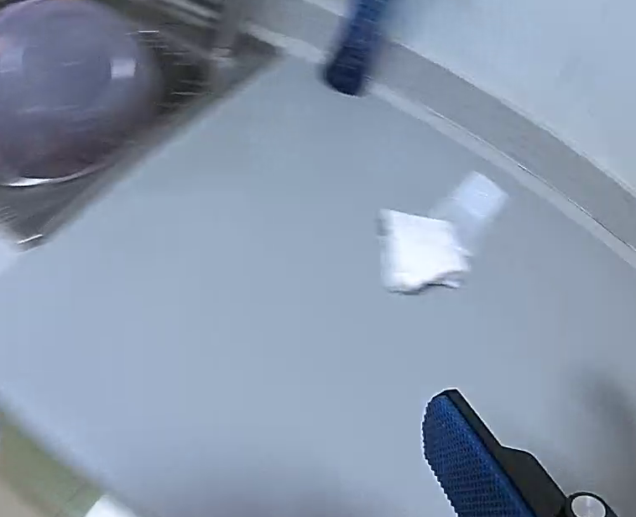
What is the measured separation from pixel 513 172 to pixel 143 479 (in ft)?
1.700

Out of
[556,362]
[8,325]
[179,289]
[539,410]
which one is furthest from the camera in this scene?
[556,362]

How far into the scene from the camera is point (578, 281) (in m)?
0.500

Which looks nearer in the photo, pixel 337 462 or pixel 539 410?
pixel 337 462

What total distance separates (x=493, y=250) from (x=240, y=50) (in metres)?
0.354

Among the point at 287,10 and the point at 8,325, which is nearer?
the point at 8,325

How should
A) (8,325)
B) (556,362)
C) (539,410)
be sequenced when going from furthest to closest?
(556,362) > (539,410) > (8,325)

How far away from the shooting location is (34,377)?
26.2 centimetres

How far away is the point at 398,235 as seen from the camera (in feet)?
1.344

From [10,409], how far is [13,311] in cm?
6.7

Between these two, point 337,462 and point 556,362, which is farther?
point 556,362

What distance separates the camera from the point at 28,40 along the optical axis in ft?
1.199

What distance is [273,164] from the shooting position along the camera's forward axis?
44.9 centimetres

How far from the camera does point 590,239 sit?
562 millimetres

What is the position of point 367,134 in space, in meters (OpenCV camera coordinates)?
(0.055, -0.128, 0.530)

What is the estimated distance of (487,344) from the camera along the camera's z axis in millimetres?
400

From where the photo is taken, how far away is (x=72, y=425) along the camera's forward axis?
254mm

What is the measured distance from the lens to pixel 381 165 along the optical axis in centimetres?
50.2

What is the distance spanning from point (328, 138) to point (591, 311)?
1.058 feet

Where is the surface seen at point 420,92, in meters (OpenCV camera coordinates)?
(0.131, -0.198, 0.600)

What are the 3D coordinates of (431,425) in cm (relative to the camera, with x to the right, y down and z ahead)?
(2.7, 3.8, 11.3)

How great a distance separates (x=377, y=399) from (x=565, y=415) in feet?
0.587

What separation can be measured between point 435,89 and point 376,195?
209 millimetres
